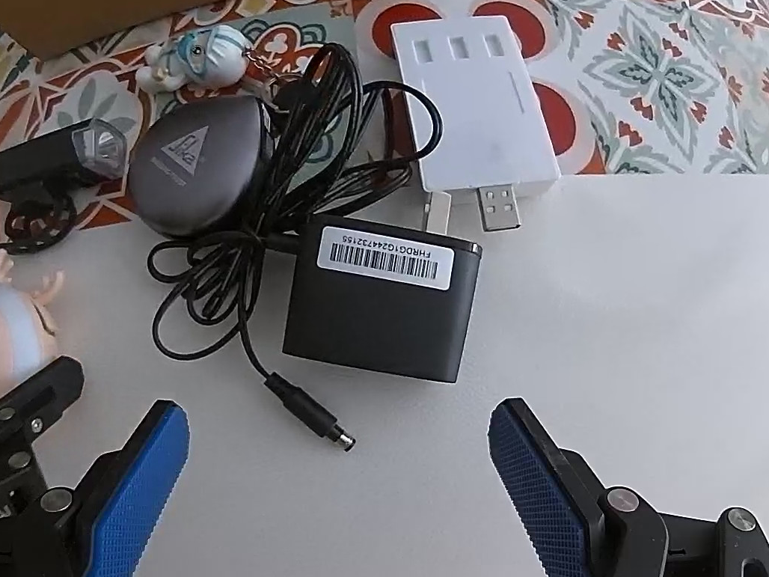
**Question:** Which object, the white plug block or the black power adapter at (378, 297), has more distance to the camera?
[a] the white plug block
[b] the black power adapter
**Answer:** a

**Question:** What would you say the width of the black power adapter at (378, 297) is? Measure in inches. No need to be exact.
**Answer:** 2 in

